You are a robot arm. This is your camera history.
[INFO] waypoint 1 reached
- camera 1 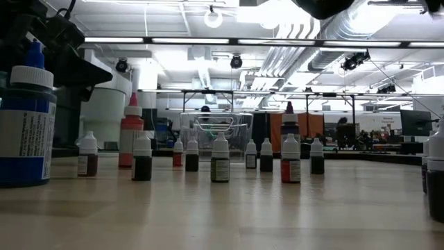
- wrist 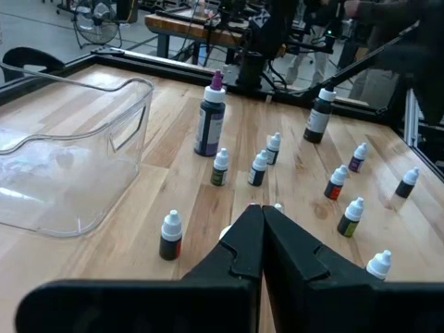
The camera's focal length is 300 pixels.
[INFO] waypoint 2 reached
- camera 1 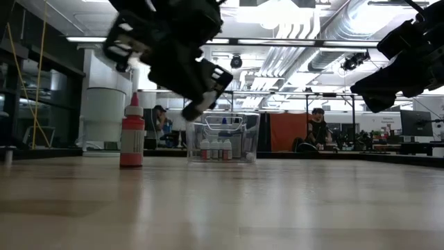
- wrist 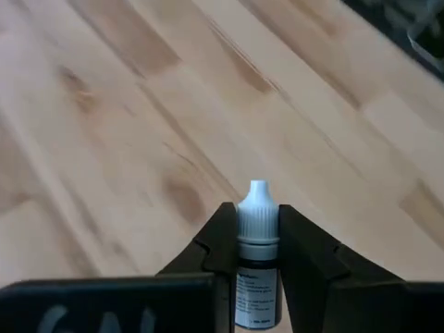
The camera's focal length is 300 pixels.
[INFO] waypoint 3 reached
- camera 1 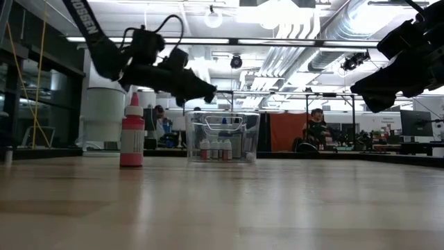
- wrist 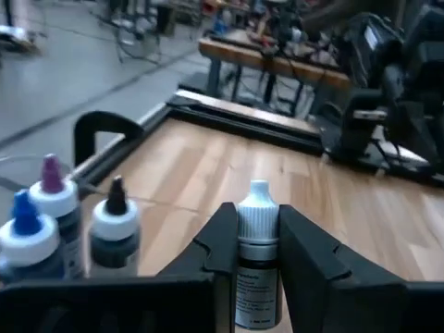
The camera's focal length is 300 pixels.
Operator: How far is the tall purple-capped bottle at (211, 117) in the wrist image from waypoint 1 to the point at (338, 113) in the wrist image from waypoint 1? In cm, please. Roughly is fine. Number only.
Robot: 44
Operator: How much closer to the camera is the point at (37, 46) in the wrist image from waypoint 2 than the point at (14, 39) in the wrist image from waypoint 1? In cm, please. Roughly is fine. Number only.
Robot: 305
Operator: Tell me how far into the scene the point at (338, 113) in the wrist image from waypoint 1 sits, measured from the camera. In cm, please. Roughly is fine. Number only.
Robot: 72
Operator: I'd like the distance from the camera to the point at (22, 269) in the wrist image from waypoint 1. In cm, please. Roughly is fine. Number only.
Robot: 24
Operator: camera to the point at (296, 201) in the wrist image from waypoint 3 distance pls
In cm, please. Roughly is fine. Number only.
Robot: 44
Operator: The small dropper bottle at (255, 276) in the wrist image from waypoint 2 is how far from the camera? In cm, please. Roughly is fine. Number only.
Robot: 10
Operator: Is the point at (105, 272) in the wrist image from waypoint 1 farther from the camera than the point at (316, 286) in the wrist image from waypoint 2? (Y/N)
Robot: Y
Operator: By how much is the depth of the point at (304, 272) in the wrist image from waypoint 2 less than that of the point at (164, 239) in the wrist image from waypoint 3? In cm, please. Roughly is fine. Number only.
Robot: 26
